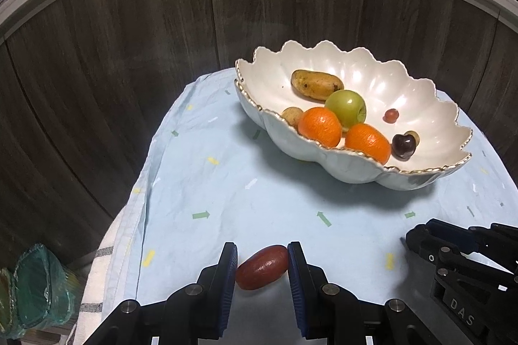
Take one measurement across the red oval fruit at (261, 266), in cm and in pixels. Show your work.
True span ~ 1.8 cm
Edge pixels: (254, 253), (271, 283)
Span in pixels = sqrt((271 - 254)**2 + (283 - 253)**2) = 34 px
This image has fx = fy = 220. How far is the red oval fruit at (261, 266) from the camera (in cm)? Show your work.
Depth = focal length * true span / span in pixels = 220 * 1.8 / 34 = 11.6 cm
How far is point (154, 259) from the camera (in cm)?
15.2
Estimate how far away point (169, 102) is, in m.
0.402
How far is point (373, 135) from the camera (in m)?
0.172
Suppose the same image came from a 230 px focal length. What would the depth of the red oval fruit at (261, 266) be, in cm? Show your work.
Depth = focal length * true span / span in pixels = 230 * 1.8 / 34 = 12.2 cm
